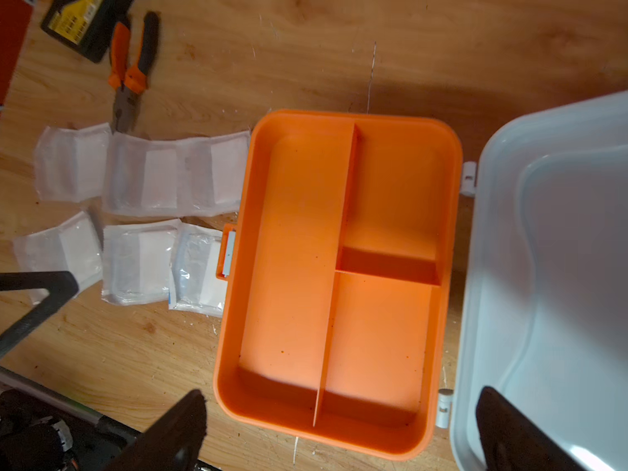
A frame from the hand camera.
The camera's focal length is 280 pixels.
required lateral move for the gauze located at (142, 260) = left
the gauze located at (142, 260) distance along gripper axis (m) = 0.25
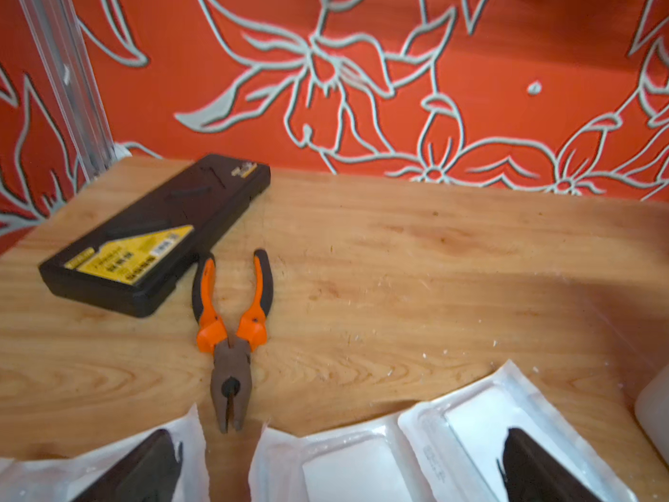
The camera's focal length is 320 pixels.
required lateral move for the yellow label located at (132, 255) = left
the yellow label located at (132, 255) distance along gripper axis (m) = 0.17
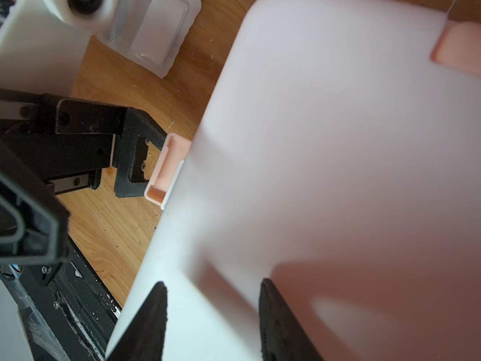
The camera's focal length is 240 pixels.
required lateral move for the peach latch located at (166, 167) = left
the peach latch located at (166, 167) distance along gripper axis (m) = 0.07
